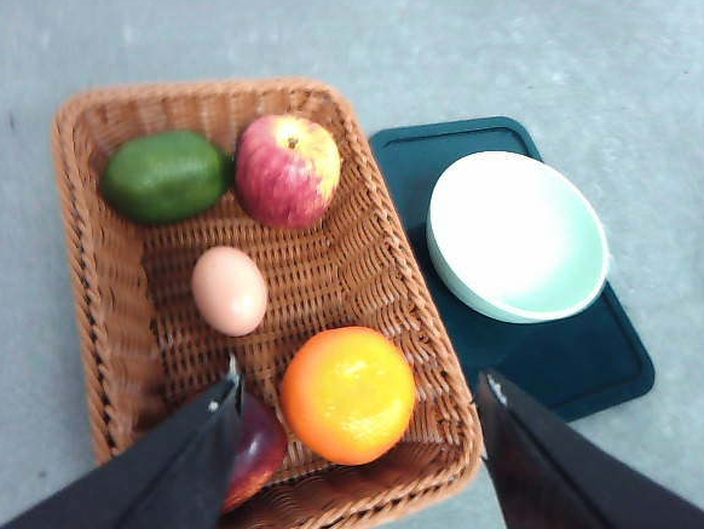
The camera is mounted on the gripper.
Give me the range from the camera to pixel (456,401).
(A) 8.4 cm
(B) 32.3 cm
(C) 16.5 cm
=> (B) 32.3 cm
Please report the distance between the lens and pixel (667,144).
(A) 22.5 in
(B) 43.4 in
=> (A) 22.5 in
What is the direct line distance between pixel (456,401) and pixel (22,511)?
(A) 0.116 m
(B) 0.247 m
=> (B) 0.247 m
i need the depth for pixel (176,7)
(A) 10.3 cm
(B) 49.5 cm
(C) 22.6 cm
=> (B) 49.5 cm
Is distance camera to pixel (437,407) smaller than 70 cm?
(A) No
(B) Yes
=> (B) Yes
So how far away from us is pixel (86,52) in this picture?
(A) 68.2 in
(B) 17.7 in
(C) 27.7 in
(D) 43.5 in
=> (B) 17.7 in
